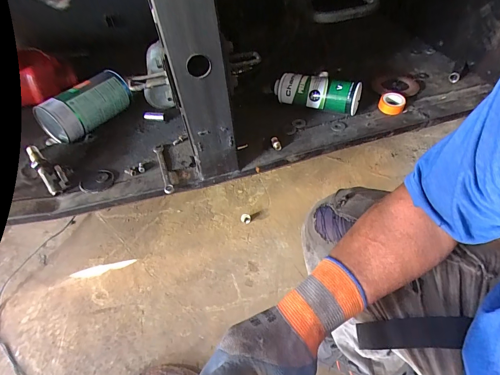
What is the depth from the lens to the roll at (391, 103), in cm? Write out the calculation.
Edge pixels: (377, 104), (405, 103)
Physical span across the view ≈ 5.7 cm
Span in the image = √((405 − 377)² + (104 − 103)²) = 28 px
Focal length ≈ 310 px
Distance from the camera = focal length × physical span ÷ span in the image = 310 × 5.7 ÷ 28 = 63.1 cm
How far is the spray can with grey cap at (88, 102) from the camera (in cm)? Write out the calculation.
Edge pixels: (42, 129), (127, 85)
Physical span across the view ≈ 19.9 cm
Span in the image = √((127 − 42)² + (129 − 85)²) = 96 px
Distance from the camera = focal length × physical span ÷ span in the image = 310 × 19.9 ÷ 96 = 64.3 cm
